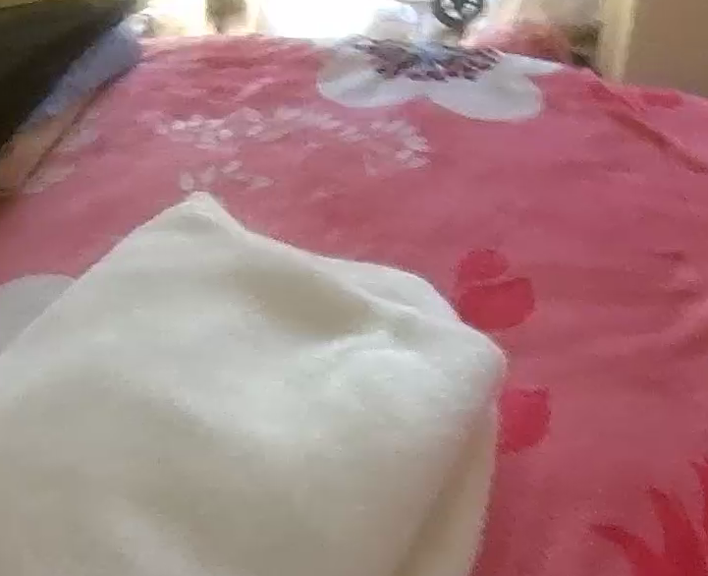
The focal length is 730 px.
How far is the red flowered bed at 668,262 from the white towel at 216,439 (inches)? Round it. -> 13
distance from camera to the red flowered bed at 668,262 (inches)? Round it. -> 18
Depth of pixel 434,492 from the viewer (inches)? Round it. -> 10
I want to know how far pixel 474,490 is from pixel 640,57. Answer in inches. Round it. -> 59
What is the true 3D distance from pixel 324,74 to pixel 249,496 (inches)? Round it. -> 19
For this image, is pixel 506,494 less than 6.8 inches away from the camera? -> Nope.
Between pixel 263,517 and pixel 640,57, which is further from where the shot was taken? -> pixel 640,57
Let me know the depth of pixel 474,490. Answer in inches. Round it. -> 10
